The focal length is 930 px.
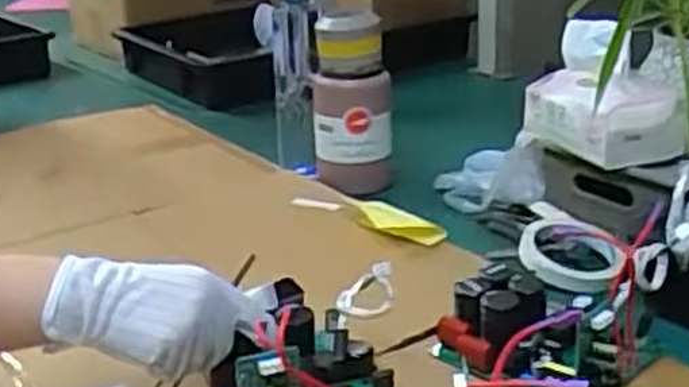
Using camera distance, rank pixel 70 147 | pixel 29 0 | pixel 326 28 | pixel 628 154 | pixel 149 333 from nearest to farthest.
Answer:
pixel 149 333, pixel 628 154, pixel 326 28, pixel 70 147, pixel 29 0

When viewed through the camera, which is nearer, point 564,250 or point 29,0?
point 564,250

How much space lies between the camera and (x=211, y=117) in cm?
142.2

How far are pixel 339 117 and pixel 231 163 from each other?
0.183 metres

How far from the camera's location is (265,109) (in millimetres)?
1407

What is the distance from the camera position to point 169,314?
24.09 inches

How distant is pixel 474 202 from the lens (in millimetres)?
1038

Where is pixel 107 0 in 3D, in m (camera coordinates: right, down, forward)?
(-0.456, -0.371, 1.786)

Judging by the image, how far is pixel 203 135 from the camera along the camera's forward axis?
50.97 inches

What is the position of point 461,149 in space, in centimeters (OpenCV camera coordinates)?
(14.6, -5.6, 116.5)

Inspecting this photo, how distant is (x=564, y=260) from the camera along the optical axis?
867 mm

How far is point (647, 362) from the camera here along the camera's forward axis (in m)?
0.709

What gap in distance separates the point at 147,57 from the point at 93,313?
44.22 inches

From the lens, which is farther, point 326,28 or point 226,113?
point 226,113

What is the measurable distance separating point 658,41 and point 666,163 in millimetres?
160

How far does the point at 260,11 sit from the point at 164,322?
127.7cm

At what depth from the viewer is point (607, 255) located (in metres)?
0.878

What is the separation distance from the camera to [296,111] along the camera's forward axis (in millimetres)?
1183

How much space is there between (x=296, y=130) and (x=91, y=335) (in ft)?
2.068

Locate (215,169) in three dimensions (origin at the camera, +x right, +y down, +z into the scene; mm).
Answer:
(-162, -30, 1165)

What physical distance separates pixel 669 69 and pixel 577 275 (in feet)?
0.884

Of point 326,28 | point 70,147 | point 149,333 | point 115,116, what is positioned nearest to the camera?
point 149,333

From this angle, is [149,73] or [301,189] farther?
[149,73]
